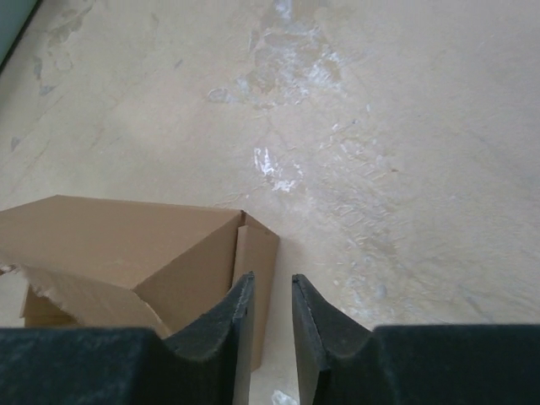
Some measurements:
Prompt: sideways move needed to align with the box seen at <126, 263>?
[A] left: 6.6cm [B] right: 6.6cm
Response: [A] left: 6.6cm

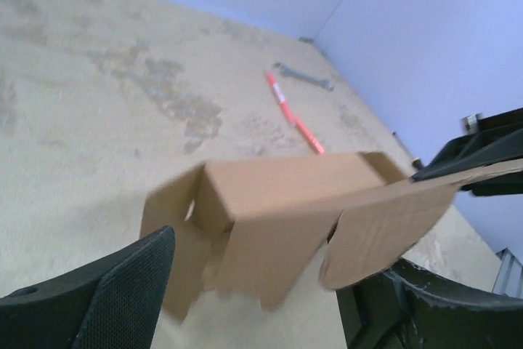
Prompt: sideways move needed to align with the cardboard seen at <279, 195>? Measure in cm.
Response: Right: 1.3cm

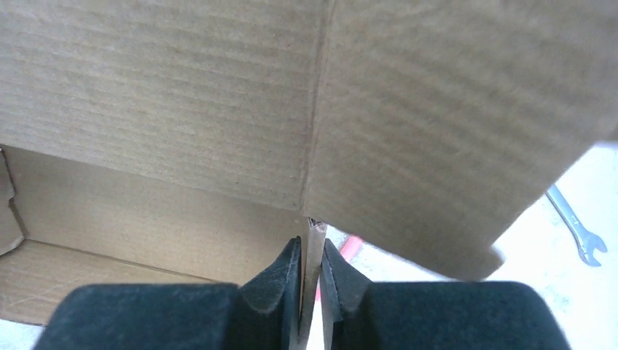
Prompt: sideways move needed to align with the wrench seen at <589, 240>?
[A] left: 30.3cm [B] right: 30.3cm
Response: [B] right: 30.3cm

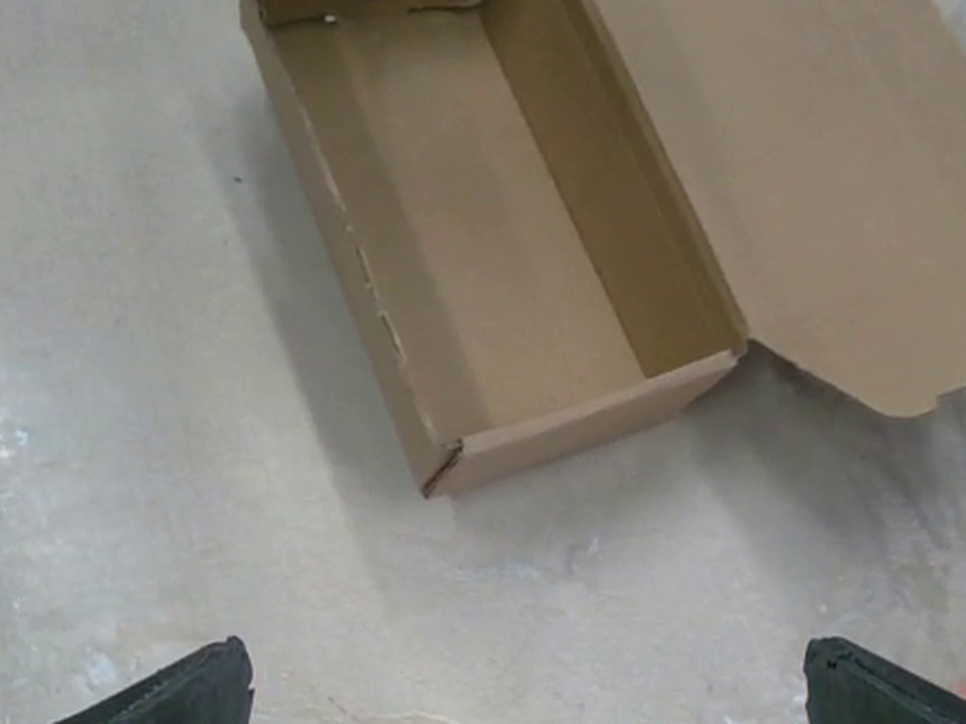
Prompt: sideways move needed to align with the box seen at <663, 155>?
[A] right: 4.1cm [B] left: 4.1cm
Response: [A] right: 4.1cm

